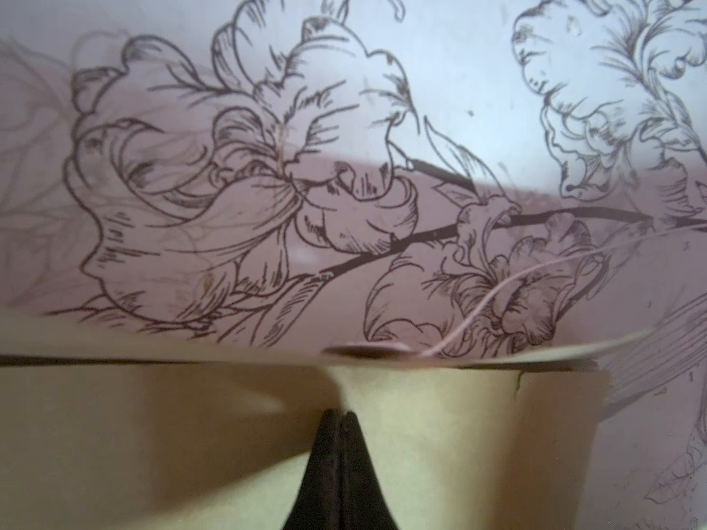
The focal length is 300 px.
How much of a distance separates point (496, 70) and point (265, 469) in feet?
0.444

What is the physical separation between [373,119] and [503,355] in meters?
0.093

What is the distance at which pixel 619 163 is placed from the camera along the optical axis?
0.396 feet

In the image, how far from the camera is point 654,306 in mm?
142

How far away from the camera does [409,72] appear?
0.286ft

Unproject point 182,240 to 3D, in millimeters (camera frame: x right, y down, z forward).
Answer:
(-43, -6, 74)

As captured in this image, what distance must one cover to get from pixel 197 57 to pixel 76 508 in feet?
0.359

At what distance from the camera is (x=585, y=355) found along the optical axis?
0.431 ft

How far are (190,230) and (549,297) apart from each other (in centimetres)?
12.7

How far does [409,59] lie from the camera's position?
0.086 m

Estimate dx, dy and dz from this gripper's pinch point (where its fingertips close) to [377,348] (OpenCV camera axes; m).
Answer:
(0.012, -0.024, 0.001)

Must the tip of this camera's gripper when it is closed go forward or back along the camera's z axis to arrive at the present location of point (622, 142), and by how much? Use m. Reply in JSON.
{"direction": "forward", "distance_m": 0.024}

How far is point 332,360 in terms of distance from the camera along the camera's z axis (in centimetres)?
9.0

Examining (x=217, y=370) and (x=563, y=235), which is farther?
(x=563, y=235)

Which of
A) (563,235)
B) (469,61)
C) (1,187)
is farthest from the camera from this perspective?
(563,235)

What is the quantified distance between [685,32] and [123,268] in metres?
0.210

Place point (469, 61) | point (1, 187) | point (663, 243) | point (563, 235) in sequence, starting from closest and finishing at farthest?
point (1, 187) → point (469, 61) → point (563, 235) → point (663, 243)

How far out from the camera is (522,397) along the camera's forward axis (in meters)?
0.115

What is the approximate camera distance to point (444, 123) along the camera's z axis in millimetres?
93

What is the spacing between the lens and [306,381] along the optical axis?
0.087 m

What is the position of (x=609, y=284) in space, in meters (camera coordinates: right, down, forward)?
(0.107, 0.008, 0.130)

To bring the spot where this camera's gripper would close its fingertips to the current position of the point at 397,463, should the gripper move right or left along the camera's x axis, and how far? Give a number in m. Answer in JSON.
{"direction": "right", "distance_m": 0.019}

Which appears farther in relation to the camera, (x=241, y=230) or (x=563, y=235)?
(x=563, y=235)

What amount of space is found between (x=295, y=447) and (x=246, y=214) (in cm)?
6.6

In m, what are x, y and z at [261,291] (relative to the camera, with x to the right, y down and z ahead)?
(-0.026, 0.007, 0.082)

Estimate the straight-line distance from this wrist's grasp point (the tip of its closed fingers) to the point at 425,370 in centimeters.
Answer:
3.2

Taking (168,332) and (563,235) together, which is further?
(563,235)
